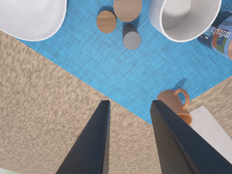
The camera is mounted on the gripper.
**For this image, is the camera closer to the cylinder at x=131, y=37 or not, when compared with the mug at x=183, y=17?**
Yep

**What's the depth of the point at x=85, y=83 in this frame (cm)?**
Depth: 147.0 cm.

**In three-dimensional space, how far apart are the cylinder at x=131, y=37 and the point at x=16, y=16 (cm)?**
Best guess: 25.6 cm.

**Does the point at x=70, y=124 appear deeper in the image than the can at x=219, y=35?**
Yep

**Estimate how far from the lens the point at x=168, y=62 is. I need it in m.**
Roughly 0.331 m from the viewpoint.

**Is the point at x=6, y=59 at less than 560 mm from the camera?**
Nope

